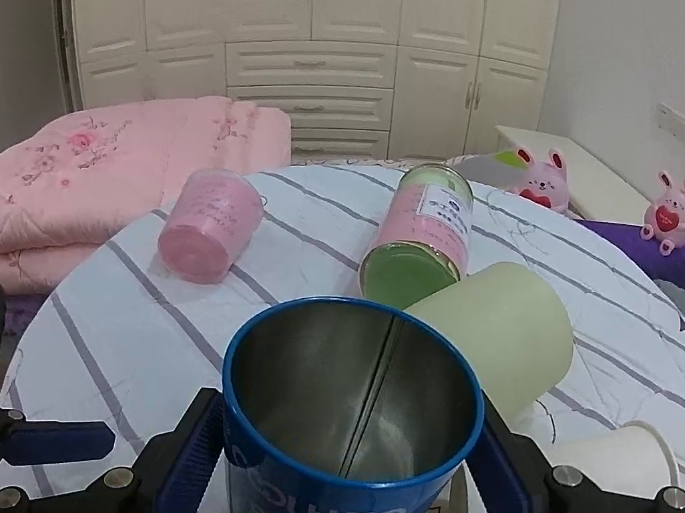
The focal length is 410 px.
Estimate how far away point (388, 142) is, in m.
1.91
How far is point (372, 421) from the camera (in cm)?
13.2
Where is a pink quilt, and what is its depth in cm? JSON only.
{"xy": [63, 191], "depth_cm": 72.3}
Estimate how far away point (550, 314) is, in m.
0.18
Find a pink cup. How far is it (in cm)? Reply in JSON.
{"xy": [215, 215], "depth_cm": 26.8}
